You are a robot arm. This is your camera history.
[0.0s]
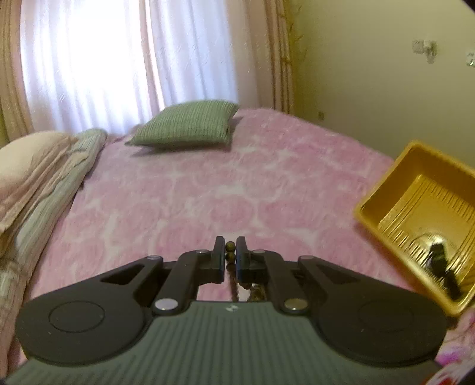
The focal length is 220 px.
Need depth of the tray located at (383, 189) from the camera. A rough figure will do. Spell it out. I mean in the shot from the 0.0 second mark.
thirty-three centimetres
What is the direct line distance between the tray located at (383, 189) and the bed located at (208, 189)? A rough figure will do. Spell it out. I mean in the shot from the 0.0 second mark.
thirty-nine centimetres
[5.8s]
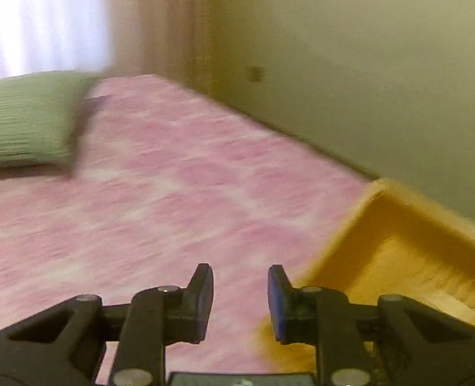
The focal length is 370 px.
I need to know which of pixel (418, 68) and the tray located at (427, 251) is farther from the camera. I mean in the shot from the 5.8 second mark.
pixel (418, 68)
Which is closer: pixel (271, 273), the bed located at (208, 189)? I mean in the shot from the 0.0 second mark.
pixel (271, 273)
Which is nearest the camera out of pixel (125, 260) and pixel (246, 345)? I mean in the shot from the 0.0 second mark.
pixel (246, 345)
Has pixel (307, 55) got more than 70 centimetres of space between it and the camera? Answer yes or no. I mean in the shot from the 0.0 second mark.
yes
